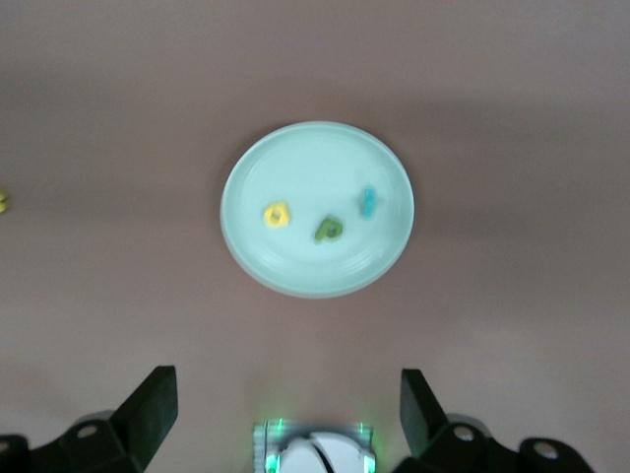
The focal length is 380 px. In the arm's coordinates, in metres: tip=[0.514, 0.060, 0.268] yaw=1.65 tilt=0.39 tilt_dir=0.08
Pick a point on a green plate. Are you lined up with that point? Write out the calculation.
Green plate: at (296, 158)
Spot straight below the gripper: (302, 173)
Error right in the picture ≈ -0.006 m
Error up in the picture ≈ 0.017 m
Picture right, in the arm's axes = (cos(yaw), sin(yaw)) = (cos(1.65), sin(1.65)) = (-0.079, 0.997)
Picture up, in the arm's axes = (-sin(yaw), cos(yaw)) = (-0.997, -0.079)
Move = error right × picture right + error up × picture up = -0.006 × (-0.079, 0.997) + 0.017 × (-0.997, -0.079) = (-0.016, -0.007) m
New position = tip + move = (0.514, 0.060) + (-0.016, -0.007) = (0.498, 0.053) m
Length of the move = √((-0.016)² + (-0.007)²) = 0.017 m
Lined up (within 0.02 m)? 0.017 < 0.02, so yes
